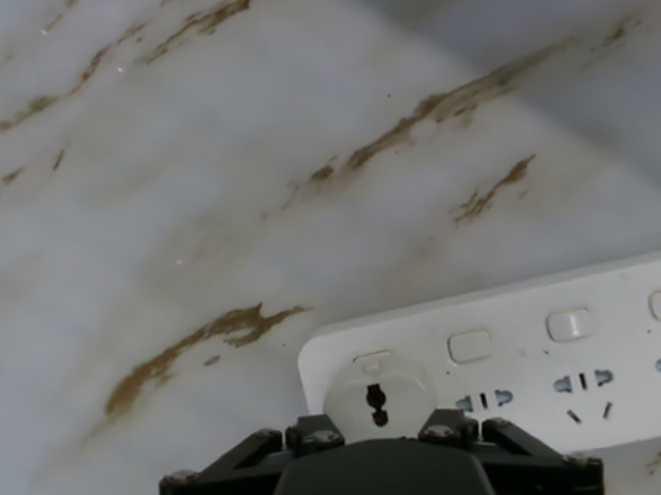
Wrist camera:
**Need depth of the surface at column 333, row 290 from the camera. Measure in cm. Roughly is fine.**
31

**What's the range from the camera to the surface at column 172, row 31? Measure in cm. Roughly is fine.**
32

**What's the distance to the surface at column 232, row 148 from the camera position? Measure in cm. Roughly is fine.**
32

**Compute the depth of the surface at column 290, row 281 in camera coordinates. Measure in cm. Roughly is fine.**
32

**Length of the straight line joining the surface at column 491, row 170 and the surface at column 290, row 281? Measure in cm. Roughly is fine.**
11

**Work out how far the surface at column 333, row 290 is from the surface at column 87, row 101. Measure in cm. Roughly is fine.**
15

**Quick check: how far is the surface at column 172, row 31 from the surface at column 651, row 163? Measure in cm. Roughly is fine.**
23

